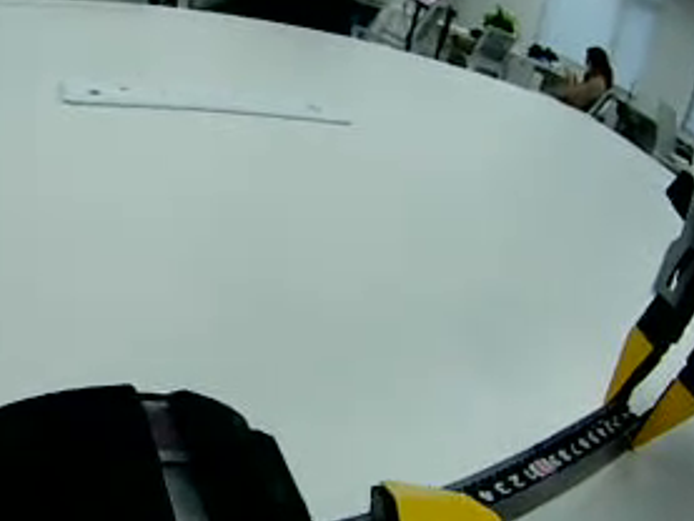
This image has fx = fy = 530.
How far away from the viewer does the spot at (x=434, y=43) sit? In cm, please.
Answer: Approximately 447 cm
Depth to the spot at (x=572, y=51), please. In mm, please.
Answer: Approximately 6185 mm
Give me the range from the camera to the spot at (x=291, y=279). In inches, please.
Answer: Approximately 11 in
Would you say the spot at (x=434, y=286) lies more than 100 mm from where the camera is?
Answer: Yes
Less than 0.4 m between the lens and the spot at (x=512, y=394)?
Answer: Yes
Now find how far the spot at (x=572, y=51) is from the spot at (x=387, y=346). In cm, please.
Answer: Approximately 719 cm
